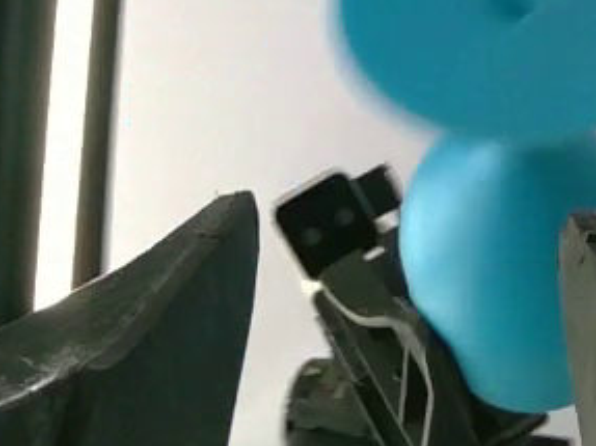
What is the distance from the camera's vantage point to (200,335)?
0.373 ft

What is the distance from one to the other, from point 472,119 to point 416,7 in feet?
0.093

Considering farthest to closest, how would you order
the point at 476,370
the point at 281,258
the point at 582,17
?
the point at 281,258 → the point at 476,370 → the point at 582,17

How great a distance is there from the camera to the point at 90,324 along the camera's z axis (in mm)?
94

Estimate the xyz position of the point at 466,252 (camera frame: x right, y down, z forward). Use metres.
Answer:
(0.048, 0.008, 0.252)

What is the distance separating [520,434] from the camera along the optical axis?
348 mm

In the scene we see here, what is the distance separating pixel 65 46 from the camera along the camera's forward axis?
2.432 meters

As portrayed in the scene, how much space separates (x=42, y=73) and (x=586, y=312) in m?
2.406

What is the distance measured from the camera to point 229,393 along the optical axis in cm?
13.0

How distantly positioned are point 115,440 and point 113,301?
0.019 meters

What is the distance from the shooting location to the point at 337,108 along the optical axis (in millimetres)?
811

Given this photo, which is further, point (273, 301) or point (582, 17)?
point (273, 301)

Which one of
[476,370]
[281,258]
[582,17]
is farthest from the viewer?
[281,258]

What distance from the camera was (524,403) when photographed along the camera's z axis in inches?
11.60

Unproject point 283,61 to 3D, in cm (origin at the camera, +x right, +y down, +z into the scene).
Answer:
(-1.1, -14.9, 82.3)

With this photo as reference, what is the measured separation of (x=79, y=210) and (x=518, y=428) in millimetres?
2426

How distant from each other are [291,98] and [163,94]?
0.137 m

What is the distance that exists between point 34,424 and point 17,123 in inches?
94.79

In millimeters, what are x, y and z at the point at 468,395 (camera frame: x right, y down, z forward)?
(61, 60, 320)

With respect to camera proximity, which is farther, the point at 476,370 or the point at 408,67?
the point at 476,370

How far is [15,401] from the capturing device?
0.228 feet

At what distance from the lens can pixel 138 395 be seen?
9.1 cm

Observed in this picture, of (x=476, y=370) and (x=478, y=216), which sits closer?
(x=478, y=216)
